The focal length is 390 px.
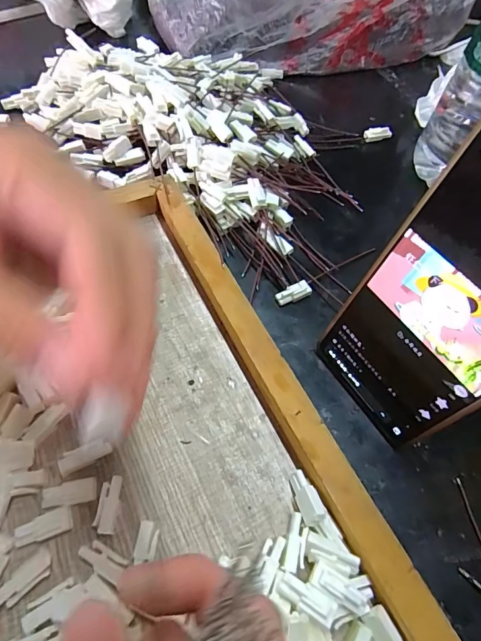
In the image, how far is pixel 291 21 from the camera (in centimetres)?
42.7

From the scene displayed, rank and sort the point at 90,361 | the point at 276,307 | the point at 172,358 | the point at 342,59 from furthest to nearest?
the point at 342,59, the point at 276,307, the point at 172,358, the point at 90,361

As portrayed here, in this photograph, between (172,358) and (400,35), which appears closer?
(172,358)

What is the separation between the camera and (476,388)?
0.176 meters

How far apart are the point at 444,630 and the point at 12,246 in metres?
0.229

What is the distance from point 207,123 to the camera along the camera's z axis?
320 millimetres

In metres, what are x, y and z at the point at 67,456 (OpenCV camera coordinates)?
(-0.089, 0.069, 0.205)

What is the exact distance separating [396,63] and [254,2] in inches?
8.15

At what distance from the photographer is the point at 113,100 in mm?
333

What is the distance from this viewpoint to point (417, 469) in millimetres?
230

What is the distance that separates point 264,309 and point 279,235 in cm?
6.4

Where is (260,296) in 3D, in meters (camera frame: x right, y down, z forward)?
(0.015, -0.018, 0.278)

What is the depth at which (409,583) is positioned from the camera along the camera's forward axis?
0.599ft

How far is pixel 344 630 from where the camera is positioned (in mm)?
182

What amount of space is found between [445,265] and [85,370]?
0.148 meters

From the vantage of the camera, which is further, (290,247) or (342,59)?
(342,59)

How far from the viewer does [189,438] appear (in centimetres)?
22.3

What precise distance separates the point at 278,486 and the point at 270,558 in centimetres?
3.4

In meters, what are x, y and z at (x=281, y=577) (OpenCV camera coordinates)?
(0.019, 0.118, 0.187)

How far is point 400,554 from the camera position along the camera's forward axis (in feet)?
0.618

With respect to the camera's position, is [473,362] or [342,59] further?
[342,59]

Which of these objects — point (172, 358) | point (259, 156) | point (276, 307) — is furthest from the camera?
point (259, 156)

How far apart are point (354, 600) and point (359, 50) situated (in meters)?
0.525
